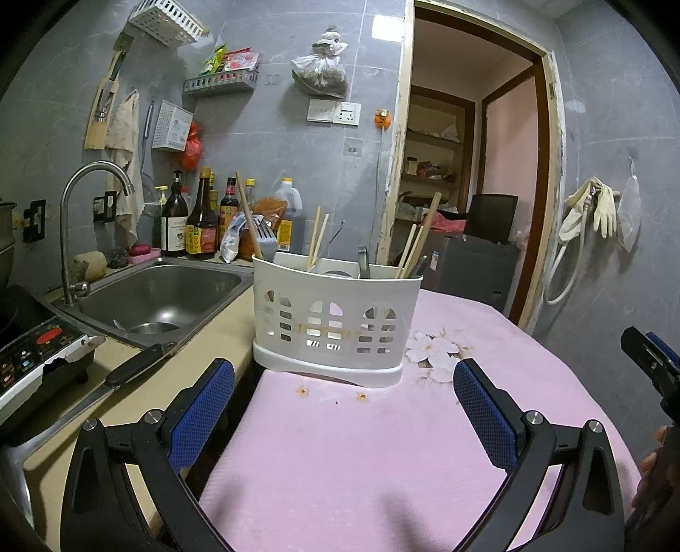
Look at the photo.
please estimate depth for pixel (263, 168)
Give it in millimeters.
That's 795 mm.

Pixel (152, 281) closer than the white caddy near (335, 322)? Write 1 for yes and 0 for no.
0

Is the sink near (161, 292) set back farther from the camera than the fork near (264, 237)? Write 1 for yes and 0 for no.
1

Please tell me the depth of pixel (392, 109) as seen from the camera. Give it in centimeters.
It's about 72.5 cm away.

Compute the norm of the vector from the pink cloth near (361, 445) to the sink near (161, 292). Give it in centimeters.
It comes to 66.8 cm.

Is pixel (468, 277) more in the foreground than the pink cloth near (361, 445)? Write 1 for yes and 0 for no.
0

